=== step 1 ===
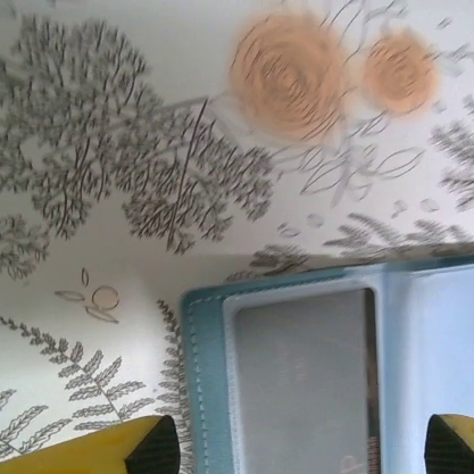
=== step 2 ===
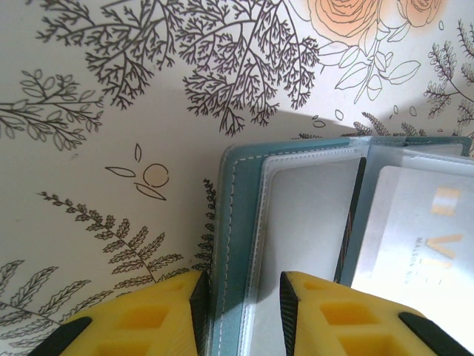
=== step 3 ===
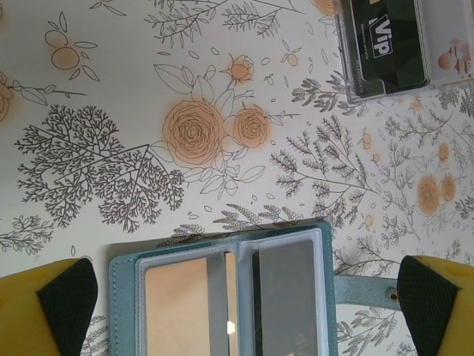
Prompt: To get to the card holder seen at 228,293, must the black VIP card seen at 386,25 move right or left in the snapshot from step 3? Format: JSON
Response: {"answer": "left"}

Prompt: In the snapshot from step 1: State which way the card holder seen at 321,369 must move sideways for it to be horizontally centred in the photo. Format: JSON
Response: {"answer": "left"}

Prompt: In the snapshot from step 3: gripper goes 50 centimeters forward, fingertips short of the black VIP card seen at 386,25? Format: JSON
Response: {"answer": false}

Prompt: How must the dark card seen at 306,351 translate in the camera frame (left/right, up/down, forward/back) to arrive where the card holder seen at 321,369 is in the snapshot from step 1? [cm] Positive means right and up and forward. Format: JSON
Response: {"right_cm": 0.5, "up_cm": -0.7, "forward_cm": 0.3}

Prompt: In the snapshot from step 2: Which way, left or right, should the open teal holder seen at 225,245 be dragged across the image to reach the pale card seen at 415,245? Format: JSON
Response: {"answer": "right"}

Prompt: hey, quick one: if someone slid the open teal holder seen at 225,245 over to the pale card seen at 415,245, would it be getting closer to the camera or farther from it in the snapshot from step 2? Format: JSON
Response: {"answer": "farther"}

